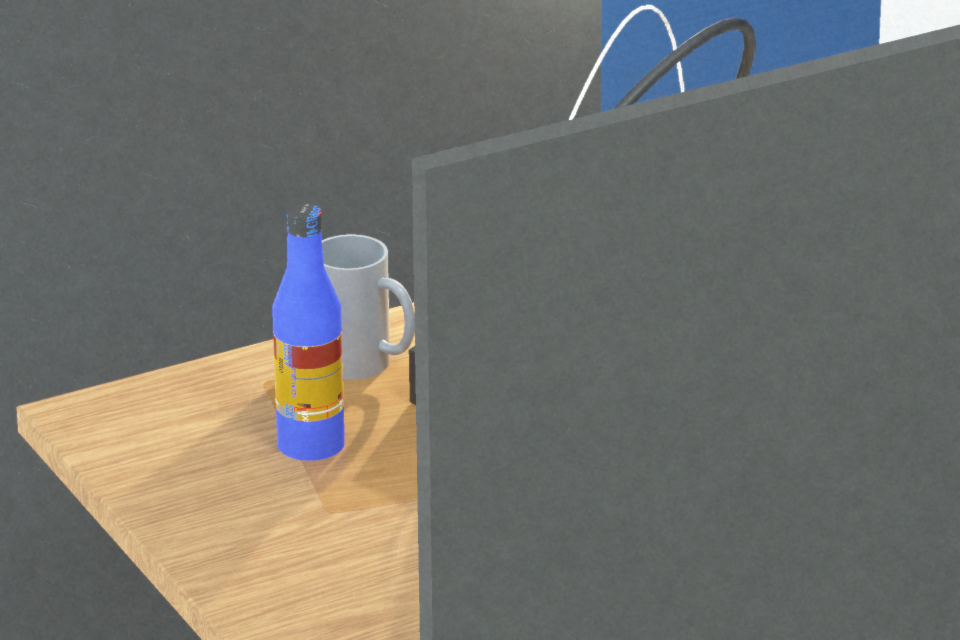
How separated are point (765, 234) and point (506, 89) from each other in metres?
1.170

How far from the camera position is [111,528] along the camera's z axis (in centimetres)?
345.4

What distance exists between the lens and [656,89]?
4824mm

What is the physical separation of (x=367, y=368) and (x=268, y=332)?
350 millimetres

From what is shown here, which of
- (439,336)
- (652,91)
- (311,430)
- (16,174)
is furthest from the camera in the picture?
(652,91)

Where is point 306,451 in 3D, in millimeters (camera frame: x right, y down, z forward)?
(-153, 116, 3513)

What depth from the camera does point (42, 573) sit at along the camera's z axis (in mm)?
3965

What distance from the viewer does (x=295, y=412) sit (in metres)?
3.496

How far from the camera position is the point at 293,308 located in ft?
11.323

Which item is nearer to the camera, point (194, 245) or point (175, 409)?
point (175, 409)

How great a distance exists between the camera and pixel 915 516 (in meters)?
3.039

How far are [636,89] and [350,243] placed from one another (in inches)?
11.97

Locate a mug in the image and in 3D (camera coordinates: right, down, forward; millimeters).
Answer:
[365,303], at (-104, -15, 3610)

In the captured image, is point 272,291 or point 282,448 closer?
point 282,448

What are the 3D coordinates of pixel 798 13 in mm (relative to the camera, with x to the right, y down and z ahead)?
(390, -375, 4881)

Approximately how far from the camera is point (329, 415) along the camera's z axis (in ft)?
11.490

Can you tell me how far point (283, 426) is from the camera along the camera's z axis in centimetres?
351.3

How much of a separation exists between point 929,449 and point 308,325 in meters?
0.662
